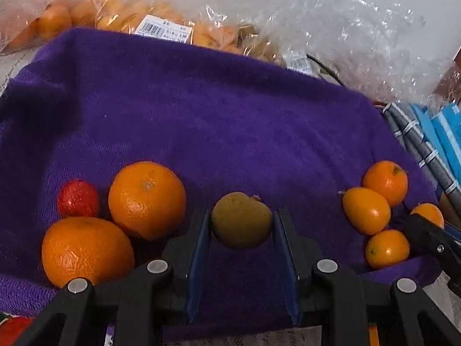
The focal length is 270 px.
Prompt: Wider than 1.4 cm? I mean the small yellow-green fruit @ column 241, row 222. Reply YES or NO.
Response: YES

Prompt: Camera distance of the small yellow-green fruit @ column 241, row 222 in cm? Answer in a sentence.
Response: Along the camera's viewing axis, the small yellow-green fruit @ column 241, row 222 is 11 cm out.

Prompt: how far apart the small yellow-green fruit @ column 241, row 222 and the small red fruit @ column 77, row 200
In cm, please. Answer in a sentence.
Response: The estimated distance from the small red fruit @ column 77, row 200 to the small yellow-green fruit @ column 241, row 222 is 8 cm.

